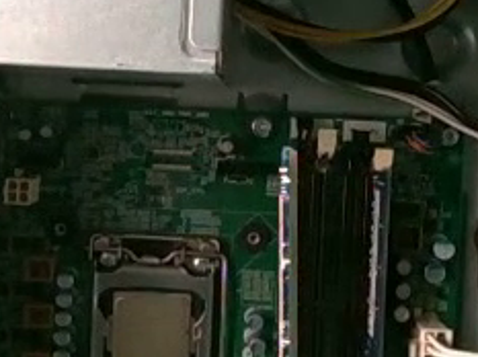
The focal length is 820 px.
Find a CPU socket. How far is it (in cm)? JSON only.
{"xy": [154, 282], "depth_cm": 31.1}
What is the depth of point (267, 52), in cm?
32.3
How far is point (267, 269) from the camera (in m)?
0.315
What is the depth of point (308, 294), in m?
0.308
